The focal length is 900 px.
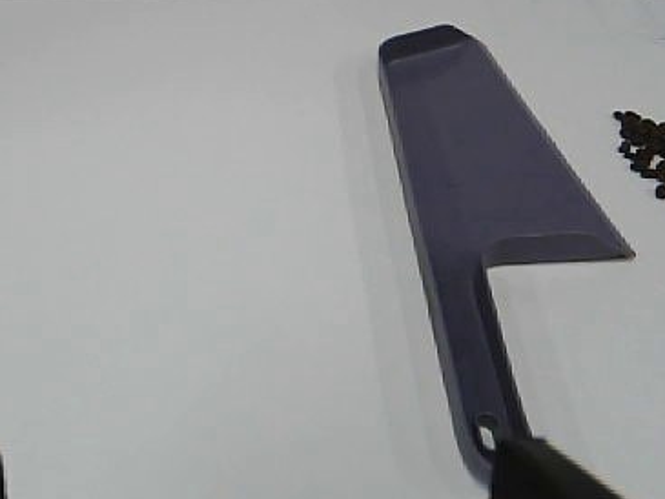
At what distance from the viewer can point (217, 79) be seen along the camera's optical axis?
59.3cm

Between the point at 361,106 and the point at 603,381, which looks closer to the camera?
the point at 603,381

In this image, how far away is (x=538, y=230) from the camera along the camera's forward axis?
503 mm

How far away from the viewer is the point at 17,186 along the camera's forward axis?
0.519m

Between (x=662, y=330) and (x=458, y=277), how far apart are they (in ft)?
0.329

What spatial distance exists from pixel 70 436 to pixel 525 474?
335 millimetres

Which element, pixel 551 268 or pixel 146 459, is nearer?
pixel 146 459

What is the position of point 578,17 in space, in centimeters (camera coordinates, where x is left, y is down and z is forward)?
(-16.7, -15.9, 64.7)

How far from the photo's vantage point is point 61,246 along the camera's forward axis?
1.599 ft

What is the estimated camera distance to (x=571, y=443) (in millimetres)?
416

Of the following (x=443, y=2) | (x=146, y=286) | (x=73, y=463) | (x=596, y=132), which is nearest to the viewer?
(x=73, y=463)

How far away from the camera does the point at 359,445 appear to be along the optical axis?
410 mm

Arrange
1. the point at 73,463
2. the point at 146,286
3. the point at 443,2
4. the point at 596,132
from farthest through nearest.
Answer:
1. the point at 443,2
2. the point at 596,132
3. the point at 146,286
4. the point at 73,463

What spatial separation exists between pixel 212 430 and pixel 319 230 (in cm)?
14.0

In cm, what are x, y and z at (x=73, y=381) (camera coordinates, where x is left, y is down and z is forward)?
(12.6, 6.4, 42.7)

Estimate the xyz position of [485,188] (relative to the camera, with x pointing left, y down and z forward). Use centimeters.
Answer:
(-8.6, -3.5, 52.4)

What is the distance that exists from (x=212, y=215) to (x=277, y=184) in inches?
1.77

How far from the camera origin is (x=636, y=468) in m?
0.409

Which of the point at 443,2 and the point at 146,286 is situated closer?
the point at 146,286

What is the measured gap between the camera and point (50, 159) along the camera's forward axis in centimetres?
53.6

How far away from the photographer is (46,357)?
1.430ft

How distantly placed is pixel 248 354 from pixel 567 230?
0.189 metres

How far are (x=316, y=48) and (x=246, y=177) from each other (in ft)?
0.447
